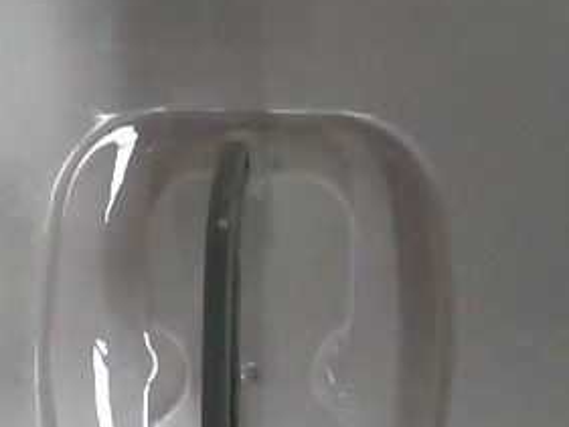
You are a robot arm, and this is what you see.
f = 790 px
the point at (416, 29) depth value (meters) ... 0.187
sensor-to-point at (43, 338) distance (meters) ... 0.193
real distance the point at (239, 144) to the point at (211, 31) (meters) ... 0.027
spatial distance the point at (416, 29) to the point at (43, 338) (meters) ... 0.118
